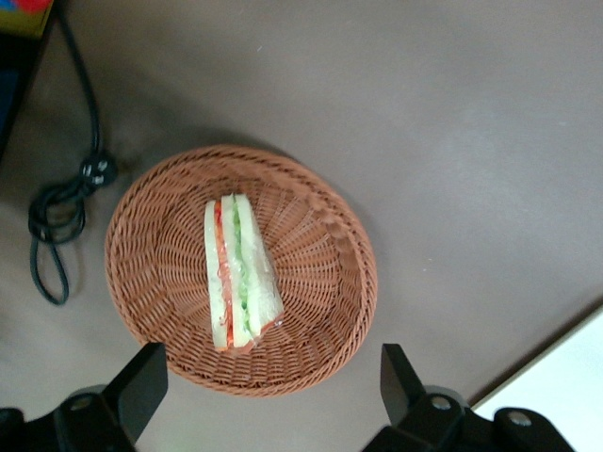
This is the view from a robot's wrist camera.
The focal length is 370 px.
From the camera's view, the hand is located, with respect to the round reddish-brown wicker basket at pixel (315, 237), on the left.
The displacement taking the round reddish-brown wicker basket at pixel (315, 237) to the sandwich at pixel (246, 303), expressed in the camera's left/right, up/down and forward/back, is 2.5 inches left, 2.3 inches down and 2.7 inches back.
